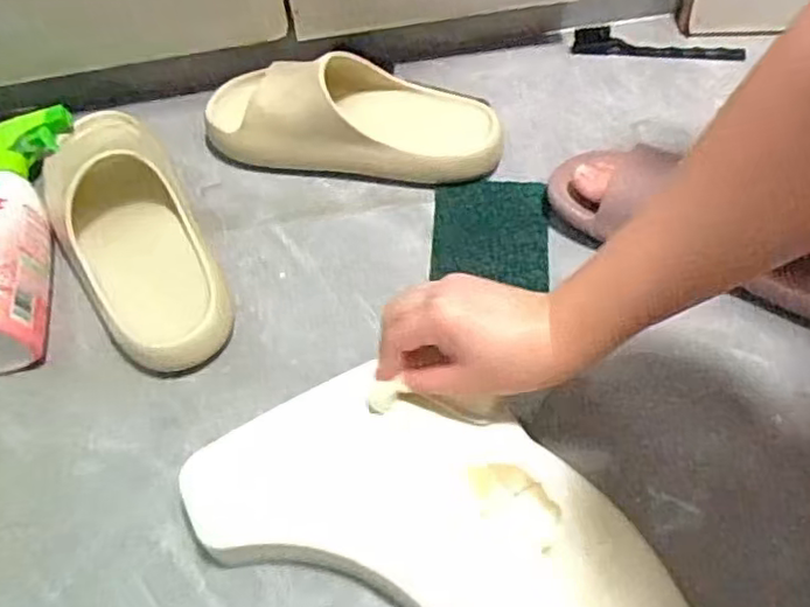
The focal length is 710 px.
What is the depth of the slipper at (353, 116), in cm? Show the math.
Edge pixels: (207, 101), (503, 133)
Real span parallel to the image plane ≈ 26.5 cm
Apparent span = √((503 - 207)² + (133 - 101)²) = 298 px
Distance from the camera = focal length · real span / apparent span = 710 · 26.5 / 298 = 63.1 cm
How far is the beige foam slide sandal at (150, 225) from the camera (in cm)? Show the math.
Edge pixels: (78, 118), (195, 368)
Real span parallel to the image plane ≈ 22.1 cm
Apparent span = √((195 - 78)² + (368 - 118)²) = 276 px
Distance from the camera = focal length · real span / apparent span = 710 · 22.1 / 276 = 56.9 cm
